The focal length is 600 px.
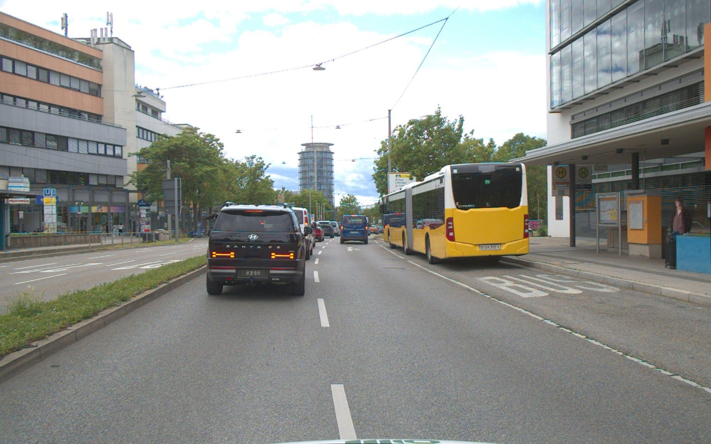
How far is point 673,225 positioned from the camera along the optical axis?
15312 mm

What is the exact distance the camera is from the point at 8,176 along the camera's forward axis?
61403 mm

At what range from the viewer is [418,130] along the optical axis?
1422 inches

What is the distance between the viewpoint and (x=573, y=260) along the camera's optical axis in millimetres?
17399

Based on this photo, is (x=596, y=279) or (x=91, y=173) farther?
(x=91, y=173)

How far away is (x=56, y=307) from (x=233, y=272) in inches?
113

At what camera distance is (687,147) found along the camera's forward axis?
758 inches

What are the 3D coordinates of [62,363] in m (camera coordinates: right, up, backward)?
(-3.12, -1.45, -6.24)

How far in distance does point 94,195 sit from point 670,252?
232 feet

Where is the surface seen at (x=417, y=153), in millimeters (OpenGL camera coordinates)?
(3338, 3629, -35189)

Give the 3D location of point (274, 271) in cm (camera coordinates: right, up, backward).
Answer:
(-153, -89, -1057)

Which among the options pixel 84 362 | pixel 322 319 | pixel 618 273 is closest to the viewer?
pixel 84 362

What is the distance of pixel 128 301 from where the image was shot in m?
9.48

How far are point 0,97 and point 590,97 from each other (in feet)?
199

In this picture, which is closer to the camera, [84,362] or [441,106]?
[84,362]

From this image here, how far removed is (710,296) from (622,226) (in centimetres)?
945

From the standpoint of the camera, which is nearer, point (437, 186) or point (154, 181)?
point (437, 186)

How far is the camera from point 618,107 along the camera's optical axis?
2817cm

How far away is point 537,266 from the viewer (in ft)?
58.0

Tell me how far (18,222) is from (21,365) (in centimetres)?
6936

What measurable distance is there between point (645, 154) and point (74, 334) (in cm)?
2011

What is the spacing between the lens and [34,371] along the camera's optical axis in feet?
19.2

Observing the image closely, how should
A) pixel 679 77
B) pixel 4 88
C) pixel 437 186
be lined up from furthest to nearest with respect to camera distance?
1. pixel 4 88
2. pixel 679 77
3. pixel 437 186
